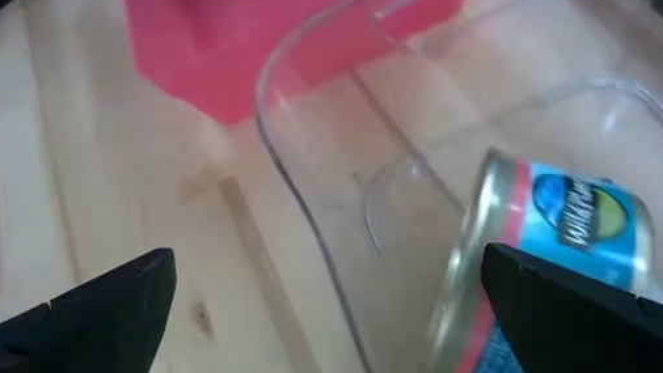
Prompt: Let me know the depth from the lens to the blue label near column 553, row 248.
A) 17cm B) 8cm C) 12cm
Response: C)

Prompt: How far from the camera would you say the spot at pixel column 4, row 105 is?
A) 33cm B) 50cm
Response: A)

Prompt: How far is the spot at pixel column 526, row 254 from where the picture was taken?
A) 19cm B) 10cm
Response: B)

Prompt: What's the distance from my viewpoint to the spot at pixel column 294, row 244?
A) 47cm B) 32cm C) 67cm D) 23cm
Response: D)

